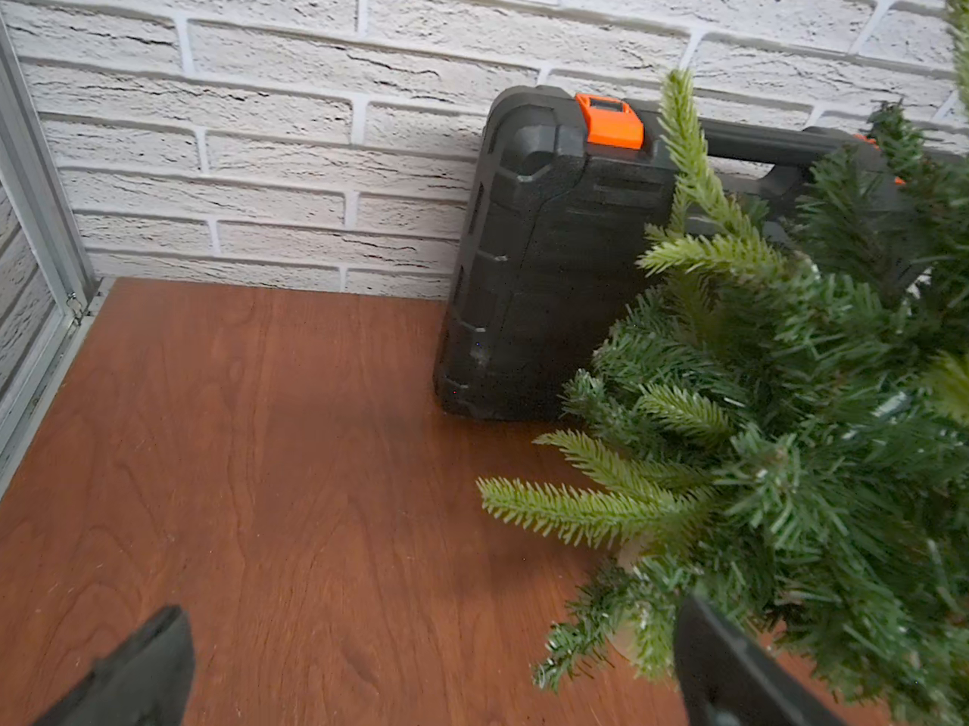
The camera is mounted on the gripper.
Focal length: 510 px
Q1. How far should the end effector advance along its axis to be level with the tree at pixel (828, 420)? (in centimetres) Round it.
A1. Approximately 12 cm.

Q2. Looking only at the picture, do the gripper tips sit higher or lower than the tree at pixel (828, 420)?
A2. Lower.

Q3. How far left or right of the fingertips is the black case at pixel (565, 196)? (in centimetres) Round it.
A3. 8 cm right.

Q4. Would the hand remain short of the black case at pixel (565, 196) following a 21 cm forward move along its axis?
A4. Yes.

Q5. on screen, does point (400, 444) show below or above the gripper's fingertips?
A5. Above.

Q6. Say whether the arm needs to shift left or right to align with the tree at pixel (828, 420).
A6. Right.

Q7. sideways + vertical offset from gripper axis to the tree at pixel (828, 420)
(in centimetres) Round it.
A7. 17 cm right and 5 cm down.

